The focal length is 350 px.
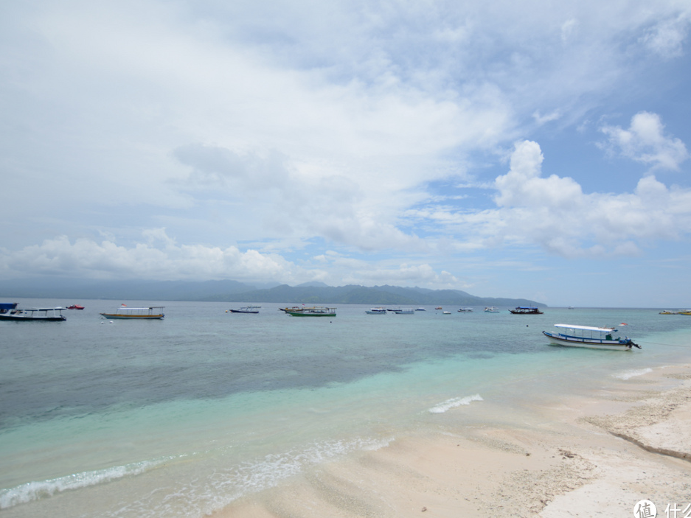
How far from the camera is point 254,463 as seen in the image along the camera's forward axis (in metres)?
11.2

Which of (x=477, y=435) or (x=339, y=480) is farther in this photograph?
(x=477, y=435)

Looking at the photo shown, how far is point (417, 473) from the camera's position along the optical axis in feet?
33.3

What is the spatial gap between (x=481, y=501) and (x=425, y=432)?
17.4 feet

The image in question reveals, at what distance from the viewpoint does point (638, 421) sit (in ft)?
44.8

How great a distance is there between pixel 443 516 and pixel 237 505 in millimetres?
4958

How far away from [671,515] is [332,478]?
7.67 meters

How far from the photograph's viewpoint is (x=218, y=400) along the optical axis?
61.5 ft

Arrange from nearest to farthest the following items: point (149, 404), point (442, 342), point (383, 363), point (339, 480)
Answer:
point (339, 480), point (149, 404), point (383, 363), point (442, 342)

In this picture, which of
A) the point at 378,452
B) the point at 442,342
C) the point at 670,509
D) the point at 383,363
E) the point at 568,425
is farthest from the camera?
the point at 442,342

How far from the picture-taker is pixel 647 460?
32.8 ft

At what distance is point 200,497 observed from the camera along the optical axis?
9.29 m

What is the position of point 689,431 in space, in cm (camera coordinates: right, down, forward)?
(1199, 607, 1180)

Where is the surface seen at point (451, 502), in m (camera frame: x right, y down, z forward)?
(2.59, 5.95, 8.46)

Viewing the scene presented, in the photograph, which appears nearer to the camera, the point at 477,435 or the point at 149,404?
the point at 477,435

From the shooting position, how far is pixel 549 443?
11.9 metres

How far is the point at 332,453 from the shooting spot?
464 inches

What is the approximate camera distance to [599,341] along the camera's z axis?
38933mm

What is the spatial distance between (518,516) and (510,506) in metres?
0.53

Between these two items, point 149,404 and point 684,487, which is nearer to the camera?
point 684,487

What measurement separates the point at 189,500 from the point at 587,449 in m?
12.0

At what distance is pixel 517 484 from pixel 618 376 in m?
21.1

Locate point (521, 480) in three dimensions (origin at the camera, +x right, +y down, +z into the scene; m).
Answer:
(4.73, 5.98, 9.29)
